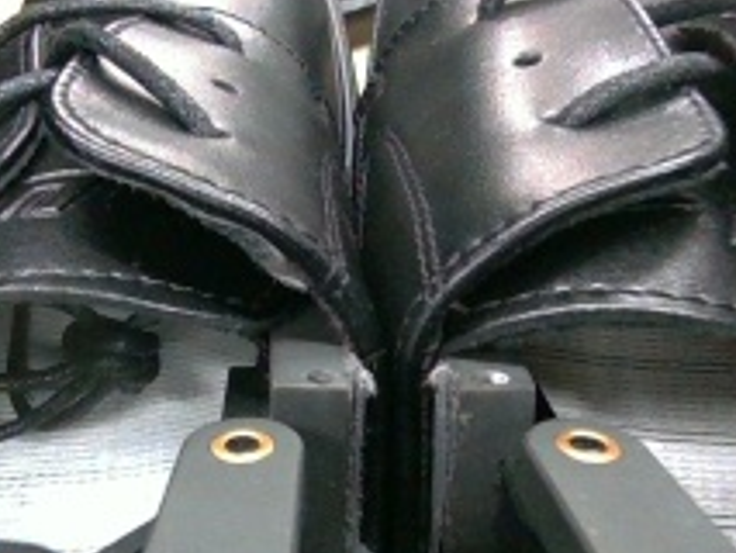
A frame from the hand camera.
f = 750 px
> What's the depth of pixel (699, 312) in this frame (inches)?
The depth is 3.1 in.
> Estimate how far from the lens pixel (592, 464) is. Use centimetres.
The depth is 7.2 cm.
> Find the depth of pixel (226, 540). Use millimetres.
Maybe 60 mm.
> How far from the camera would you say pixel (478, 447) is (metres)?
About 0.081 m.
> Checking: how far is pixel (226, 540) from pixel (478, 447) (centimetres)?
About 3.2 cm, straight-line.
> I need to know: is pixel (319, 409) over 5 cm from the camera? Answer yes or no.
Yes.
